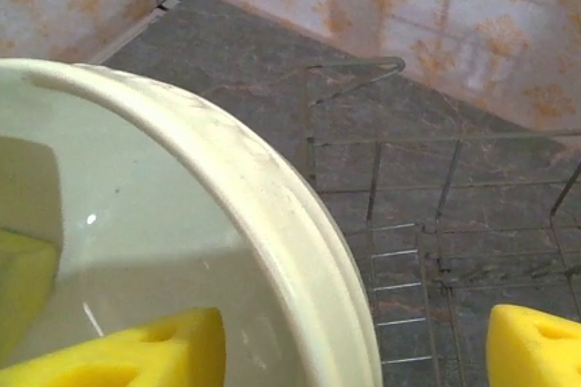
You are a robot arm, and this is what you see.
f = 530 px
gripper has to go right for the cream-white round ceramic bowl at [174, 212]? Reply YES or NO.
NO
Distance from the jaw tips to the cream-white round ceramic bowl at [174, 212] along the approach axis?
The cream-white round ceramic bowl at [174, 212] is 37 mm ahead.
